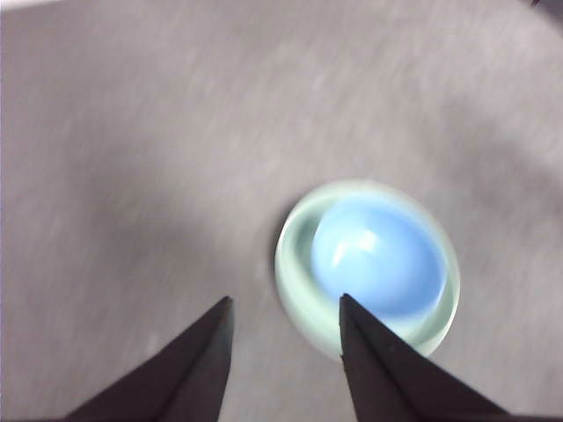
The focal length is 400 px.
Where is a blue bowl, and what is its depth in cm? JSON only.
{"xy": [376, 254], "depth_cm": 44.8}
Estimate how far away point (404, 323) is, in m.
0.42
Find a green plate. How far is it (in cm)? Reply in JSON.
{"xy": [313, 312], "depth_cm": 40.1}
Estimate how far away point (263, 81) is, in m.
0.55
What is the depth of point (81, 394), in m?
0.34
